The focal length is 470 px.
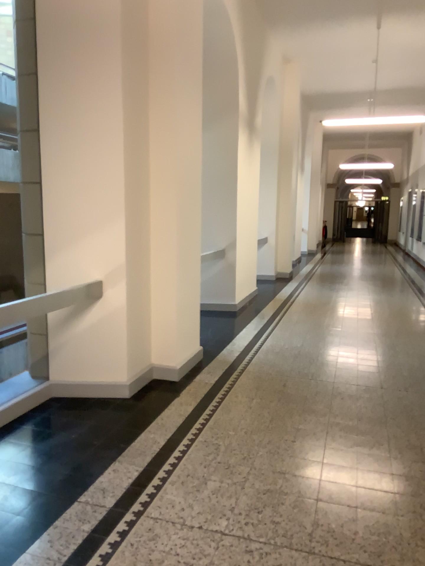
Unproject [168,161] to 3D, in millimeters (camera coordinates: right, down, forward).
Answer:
(-390, -1038, 4059)

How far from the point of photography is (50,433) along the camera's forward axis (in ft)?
10.4

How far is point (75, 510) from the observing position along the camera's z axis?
7.72 ft

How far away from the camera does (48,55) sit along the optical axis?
11.2 feet

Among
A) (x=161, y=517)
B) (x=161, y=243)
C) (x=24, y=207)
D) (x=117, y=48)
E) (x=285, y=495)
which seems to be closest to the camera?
(x=161, y=517)

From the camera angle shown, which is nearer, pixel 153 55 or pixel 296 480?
pixel 296 480

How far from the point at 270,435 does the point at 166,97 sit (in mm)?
2832

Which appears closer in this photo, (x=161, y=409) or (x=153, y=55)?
(x=161, y=409)

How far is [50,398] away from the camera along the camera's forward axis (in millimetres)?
3723

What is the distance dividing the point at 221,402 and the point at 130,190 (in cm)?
183

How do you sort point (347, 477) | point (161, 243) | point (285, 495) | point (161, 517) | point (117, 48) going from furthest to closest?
point (161, 243)
point (117, 48)
point (347, 477)
point (285, 495)
point (161, 517)

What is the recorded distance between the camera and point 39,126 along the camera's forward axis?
11.5ft

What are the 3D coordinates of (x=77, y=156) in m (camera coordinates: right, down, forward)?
(-1.02, -0.94, 3.53)

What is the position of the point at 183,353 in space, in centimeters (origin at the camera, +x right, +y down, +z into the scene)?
(-28, 69, 449)

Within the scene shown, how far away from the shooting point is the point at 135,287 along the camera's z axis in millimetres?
3816

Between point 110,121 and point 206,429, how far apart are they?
7.68 feet

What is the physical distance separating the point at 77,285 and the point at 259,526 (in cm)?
216

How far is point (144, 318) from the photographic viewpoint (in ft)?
13.1

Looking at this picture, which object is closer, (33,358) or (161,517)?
(161,517)

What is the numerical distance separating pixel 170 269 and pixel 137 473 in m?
1.94

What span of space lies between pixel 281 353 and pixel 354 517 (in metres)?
2.63

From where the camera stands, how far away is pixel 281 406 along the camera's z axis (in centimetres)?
364

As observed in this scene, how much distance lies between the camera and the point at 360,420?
3438mm
